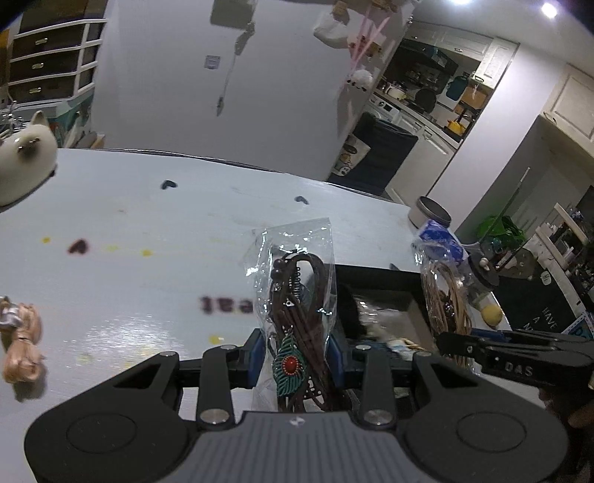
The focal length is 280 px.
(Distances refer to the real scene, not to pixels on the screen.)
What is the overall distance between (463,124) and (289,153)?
1.661m

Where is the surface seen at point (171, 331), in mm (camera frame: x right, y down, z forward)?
(-135, 66, 275)

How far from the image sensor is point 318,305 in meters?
0.148

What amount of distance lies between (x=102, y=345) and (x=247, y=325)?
170mm

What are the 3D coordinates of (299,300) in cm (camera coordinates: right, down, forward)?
(0.1, 1.6, 14.7)

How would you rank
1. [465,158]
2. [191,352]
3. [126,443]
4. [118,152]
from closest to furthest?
[126,443]
[191,352]
[118,152]
[465,158]

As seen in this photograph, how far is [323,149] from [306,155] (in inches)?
3.27

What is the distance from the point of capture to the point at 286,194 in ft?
1.773

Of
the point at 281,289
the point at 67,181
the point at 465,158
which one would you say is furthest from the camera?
the point at 465,158

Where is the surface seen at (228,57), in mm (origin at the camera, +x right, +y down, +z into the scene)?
(-256, -803, 788)

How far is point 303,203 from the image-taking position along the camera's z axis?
1.767 feet

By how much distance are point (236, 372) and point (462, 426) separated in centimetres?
7.5

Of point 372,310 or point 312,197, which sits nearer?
point 372,310

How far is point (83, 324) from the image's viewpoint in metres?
0.232

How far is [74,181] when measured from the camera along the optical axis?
1.152ft

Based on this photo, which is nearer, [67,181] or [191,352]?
[191,352]

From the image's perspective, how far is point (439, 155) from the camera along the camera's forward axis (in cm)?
186.5

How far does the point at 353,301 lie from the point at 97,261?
0.323 m

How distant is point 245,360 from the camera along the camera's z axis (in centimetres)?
9.9

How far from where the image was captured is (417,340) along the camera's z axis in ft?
1.303

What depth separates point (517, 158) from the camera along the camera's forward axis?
1259mm

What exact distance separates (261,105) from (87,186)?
2.758ft

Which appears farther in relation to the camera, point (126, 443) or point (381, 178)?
point (381, 178)
